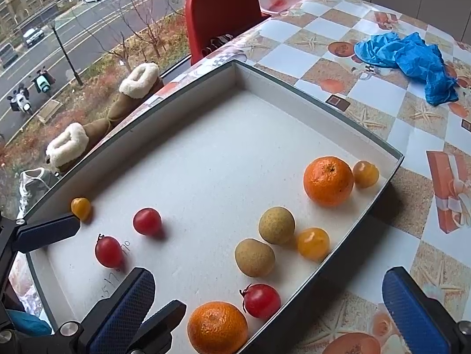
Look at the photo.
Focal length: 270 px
After flipping this image so top swaps with bottom, is the red ball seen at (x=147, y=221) on the left or right?
Left
For a person facing the camera, which one is on their right, the red ball or the round brownish-yellow fruit seen at (x=275, y=226)?
The red ball
